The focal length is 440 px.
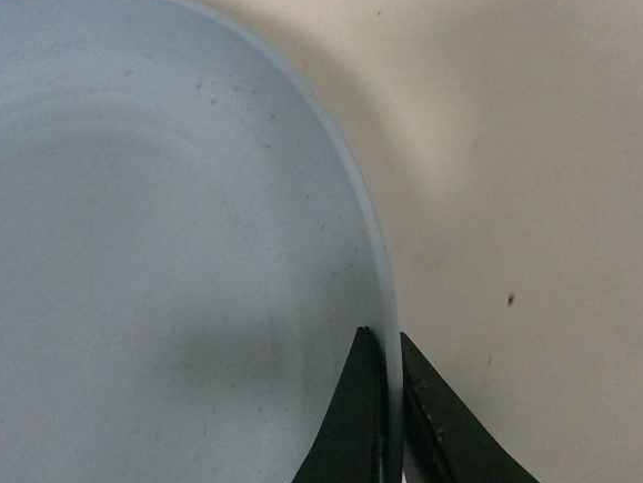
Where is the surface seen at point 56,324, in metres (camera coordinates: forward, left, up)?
(0.126, 0.076, -0.024)

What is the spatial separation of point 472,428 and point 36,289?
0.125m

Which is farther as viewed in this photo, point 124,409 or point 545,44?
point 545,44

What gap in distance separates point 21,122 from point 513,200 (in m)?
0.161

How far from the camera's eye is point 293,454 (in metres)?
0.109

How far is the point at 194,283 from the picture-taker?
12.2 centimetres

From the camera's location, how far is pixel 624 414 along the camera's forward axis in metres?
0.117

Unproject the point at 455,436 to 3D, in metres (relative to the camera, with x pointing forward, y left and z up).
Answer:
(0.068, -0.021, -0.030)

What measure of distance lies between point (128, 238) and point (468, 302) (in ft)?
0.329

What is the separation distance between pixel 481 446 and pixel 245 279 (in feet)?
0.240

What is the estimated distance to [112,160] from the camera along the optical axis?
5.39 inches

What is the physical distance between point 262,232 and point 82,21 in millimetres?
89

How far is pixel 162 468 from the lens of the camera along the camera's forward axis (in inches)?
4.44

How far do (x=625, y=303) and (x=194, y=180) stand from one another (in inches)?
5.03

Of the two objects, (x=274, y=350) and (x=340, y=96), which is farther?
(x=340, y=96)

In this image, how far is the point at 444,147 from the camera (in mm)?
137

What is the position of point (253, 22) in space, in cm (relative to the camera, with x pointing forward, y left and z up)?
(15.1, 2.3, 7.5)

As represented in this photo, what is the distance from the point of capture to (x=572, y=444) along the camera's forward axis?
11.8cm

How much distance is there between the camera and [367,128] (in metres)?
0.140

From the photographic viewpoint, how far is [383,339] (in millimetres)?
91
